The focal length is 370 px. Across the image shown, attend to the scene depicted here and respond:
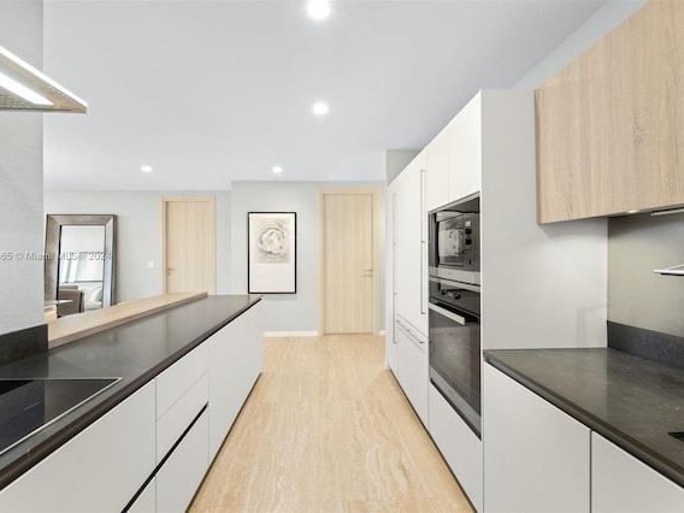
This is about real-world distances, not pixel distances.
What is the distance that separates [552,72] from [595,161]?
3.57ft

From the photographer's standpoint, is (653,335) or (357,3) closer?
(653,335)

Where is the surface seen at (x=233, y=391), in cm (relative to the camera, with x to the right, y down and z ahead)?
(-76, 95, 260)

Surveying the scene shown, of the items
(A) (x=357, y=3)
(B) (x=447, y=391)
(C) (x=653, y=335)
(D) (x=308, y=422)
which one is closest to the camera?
(C) (x=653, y=335)

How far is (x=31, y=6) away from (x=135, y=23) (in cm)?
43

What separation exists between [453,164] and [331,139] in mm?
1925

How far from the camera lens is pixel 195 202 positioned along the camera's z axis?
258 inches

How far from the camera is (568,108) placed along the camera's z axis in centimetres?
144

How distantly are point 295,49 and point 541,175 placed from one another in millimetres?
1464

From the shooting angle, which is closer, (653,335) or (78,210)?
(653,335)

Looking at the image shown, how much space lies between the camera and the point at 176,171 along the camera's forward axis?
5168 millimetres

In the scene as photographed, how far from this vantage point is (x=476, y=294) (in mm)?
1713

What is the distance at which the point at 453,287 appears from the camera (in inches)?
79.4

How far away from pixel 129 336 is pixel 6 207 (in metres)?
0.76

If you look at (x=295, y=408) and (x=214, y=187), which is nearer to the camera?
(x=295, y=408)

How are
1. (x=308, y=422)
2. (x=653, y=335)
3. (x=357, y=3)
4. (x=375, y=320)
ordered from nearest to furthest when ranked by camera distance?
(x=653, y=335) < (x=357, y=3) < (x=308, y=422) < (x=375, y=320)

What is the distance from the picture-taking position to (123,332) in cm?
194

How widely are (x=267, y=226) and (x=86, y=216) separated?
3.37 m

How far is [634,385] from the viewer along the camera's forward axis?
1.19m

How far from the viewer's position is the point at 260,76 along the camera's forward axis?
7.83 ft

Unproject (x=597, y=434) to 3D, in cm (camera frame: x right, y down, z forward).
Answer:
(66, 46, 96)

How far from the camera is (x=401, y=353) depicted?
3301mm

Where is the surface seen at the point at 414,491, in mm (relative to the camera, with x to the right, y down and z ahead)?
(385, 1243, 1958)
